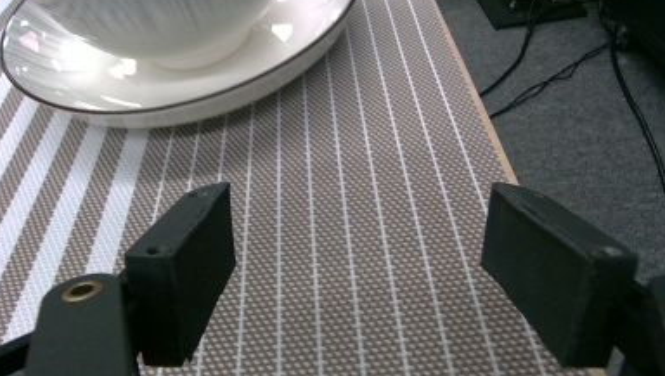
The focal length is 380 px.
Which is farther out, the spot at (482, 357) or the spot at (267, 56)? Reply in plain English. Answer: For the spot at (482, 357) versus the spot at (267, 56), the deeper object is the spot at (267, 56).
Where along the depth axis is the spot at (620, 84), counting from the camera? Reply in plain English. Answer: Looking through the camera, the spot at (620, 84) is about 41.2 in away.
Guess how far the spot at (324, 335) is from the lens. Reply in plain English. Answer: The depth of the spot at (324, 335) is 4.7 in.
